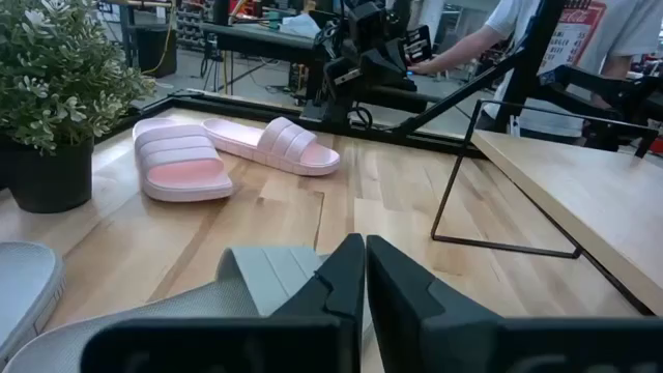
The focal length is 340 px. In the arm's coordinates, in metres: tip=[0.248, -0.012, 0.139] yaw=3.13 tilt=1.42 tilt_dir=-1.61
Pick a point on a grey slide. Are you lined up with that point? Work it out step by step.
Grey slide: at (286, 264)
Where the gripper would land if lowered straight down: below the image
Error right in the image ~ -0.029 m
Error up in the image ~ 0.089 m
Image right, in the arm's axes = (cos(yaw), sin(yaw)) = (cos(3.13), sin(3.13)) = (-1.000, 0.012)
Image up, in the arm's axes = (-sin(yaw), cos(yaw)) = (-0.012, -1.000)
Move = error right * image right + error up * image up = -0.029 * (-1.000, 0.012) + 0.089 * (-0.012, -1.000) = (0.028, -0.089) m
Target = tip + move = (0.248, -0.012) + (0.028, -0.089) = (0.276, -0.101) m
Length of the move = sqrt(0.028**2 + (-0.089)**2) = 0.093 m
Lined up (within 0.02 m)? 0.093 >= 0.02, so no
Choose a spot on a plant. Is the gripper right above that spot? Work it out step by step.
Plant: at (69, 87)
Where the gripper would land if lowered straight down: below the image
Error right in the image ~ -0.243 m
Error up in the image ~ 0.214 m
Image right, in the arm's axes = (cos(yaw), sin(yaw)) = (cos(3.13), sin(3.13)) = (-1.000, 0.012)
Image up, in the arm's axes = (-sin(yaw), cos(yaw)) = (-0.012, -1.000)
Move = error right * image right + error up * image up = -0.243 * (-1.000, 0.012) + 0.214 * (-0.012, -1.000) = (0.240, -0.217) m
Target = tip + move = (0.248, -0.012) + (0.240, -0.217) = (0.488, -0.229) m
Length of the move = sqrt(0.240**2 + (-0.217)**2) = 0.324 m
Lined up (within 0.02 m)? 0.324 >= 0.02, so no
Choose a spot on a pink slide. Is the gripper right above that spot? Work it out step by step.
Pink slide: at (282, 146)
Where the gripper would land if lowered straight down: below the image
Error right in the image ~ -0.073 m
Error up in the image ~ 0.410 m
Image right, in the arm's axes = (cos(yaw), sin(yaw)) = (cos(3.13), sin(3.13)) = (-1.000, 0.012)
Image up, in the arm's axes = (-sin(yaw), cos(yaw)) = (-0.012, -1.000)
Move = error right * image right + error up * image up = -0.073 * (-1.000, 0.012) + 0.410 * (-0.012, -1.000) = (0.068, -0.411) m
Target = tip + move = (0.248, -0.012) + (0.068, -0.411) = (0.316, -0.423) m
Length of the move = sqrt(0.068**2 + (-0.411)**2) = 0.417 m
Lined up (within 0.02 m)? 0.417 >= 0.02, so no
